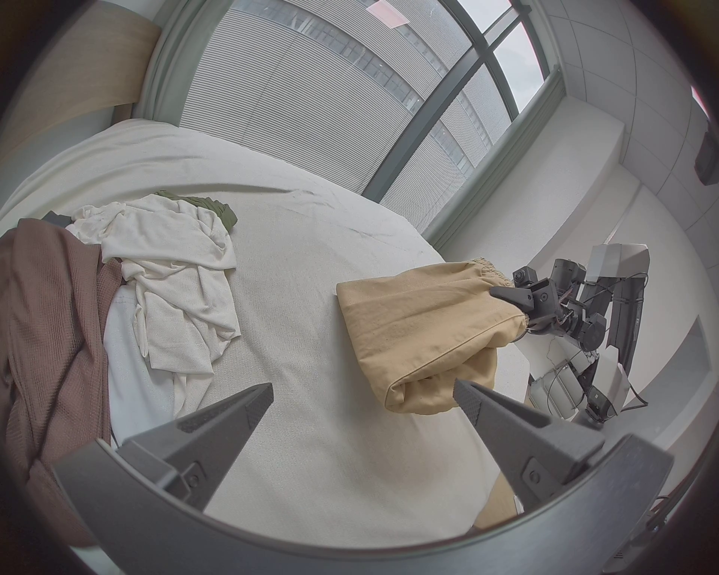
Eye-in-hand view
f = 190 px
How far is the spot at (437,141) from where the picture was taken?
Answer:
Around 121.0 cm
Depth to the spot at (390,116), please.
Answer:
Around 106.1 cm
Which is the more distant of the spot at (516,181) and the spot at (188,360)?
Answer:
The spot at (516,181)
